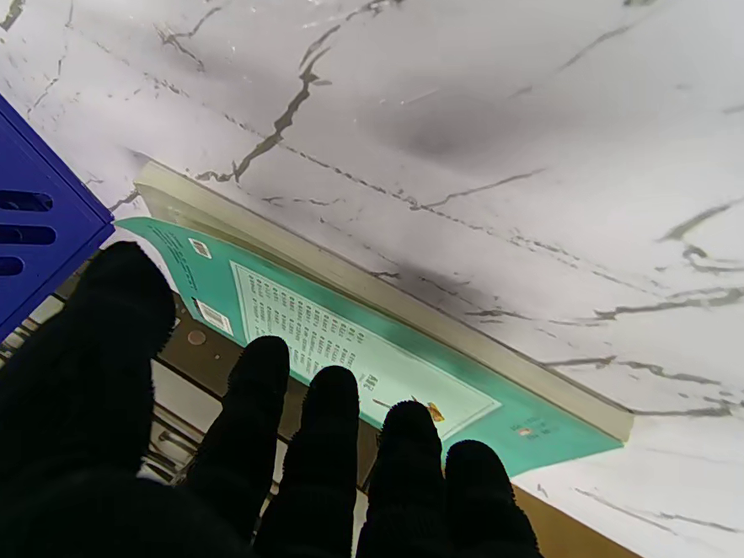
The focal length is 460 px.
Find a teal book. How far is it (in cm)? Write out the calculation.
Location: (248, 296)
Edges: (164, 259), (557, 462)
Apparent size = sqrt((557 - 164)**2 + (462 - 259)**2) = 442 px
Real size ~ 20.6 cm
Depth = focal length * real size / apparent size = 460 * 20.6 / 442 = 21.4 cm
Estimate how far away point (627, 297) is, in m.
0.118
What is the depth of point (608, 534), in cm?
23.7
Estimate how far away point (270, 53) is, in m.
0.120
